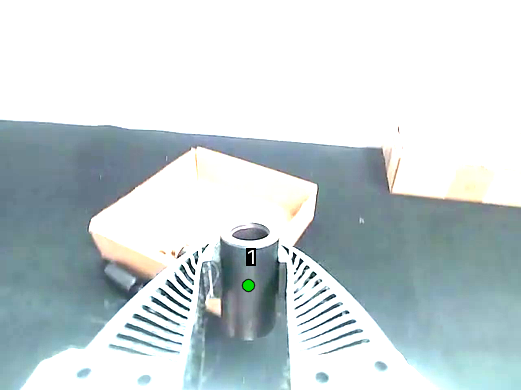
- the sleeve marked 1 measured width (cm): 1.9
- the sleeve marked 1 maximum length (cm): 4.1
